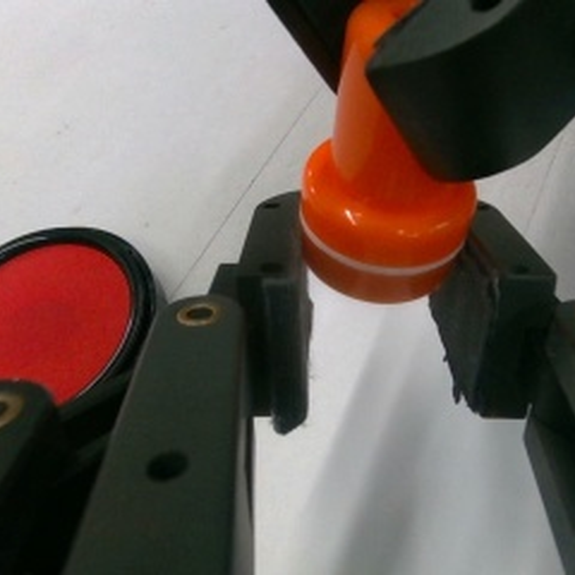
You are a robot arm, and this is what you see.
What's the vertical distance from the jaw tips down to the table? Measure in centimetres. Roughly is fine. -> 5
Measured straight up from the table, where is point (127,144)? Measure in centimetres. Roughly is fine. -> 0
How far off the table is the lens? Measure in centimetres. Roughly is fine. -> 14
